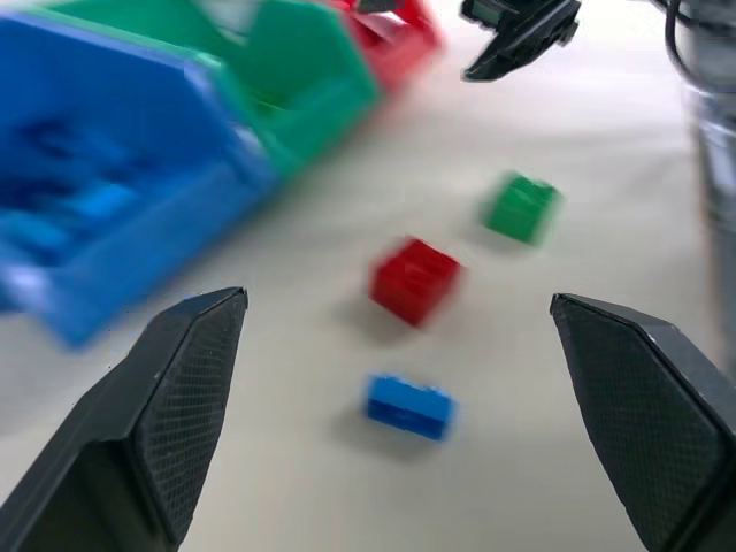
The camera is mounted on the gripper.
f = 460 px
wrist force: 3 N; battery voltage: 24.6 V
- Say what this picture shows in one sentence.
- A camera view past two black gripper fingers shows a red, a green and a blue toy brick on a pale surface, with coloured bins nearby.
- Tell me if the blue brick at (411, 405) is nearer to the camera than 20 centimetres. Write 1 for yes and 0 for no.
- 1
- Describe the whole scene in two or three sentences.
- Three small toy bricks, one red, one green and one blue, lie on a pale surface between two dark, textured gripper fingers. Blue, green and red plastic bins stand in a row at the upper left, and the blue one has blue pieces inside. Part of a black mechanical device and a cable are visible at the upper right.
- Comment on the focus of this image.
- The image is somewhat blurry, especially around the bins in the background.
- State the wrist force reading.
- The wrist force reading is 3 N.
